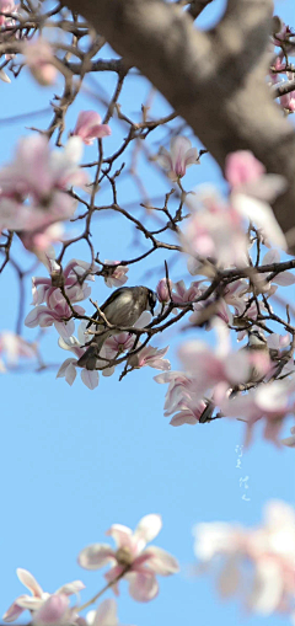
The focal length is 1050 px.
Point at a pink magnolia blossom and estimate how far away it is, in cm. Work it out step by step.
Location: (132, 558)
Endpoints: (82, 550), (177, 566)
Apparent size = √((177 − 82)² + (566 − 550)²) = 96 px
Physical size ≈ 11.5 cm
Depth = focal length × physical size ÷ apparent size = 1050 × 11.5 ÷ 96 = 125.8 cm
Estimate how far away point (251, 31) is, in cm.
137.0
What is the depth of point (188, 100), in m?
1.34
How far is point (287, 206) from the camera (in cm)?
133.5
